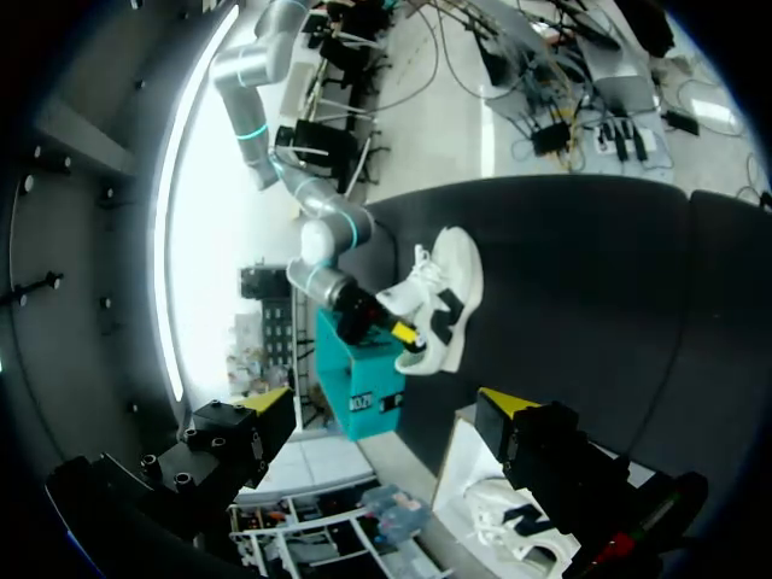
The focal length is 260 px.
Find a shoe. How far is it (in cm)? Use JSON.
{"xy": [440, 292], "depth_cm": 44.4}
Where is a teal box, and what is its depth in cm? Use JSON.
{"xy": [363, 386], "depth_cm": 60.6}
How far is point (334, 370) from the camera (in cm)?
100.7
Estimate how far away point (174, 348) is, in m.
2.570
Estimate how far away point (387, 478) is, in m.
2.446
